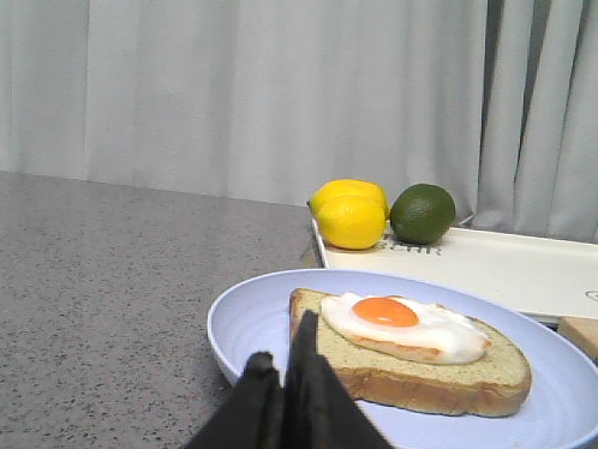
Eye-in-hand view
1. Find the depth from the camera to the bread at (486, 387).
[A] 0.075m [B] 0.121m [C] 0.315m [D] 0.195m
C
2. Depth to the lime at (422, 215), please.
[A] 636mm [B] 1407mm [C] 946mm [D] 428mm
A
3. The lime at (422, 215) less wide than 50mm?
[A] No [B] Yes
A
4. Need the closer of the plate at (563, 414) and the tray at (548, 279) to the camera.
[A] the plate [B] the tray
A
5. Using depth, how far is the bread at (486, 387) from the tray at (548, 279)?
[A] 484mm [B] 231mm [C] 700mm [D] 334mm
D
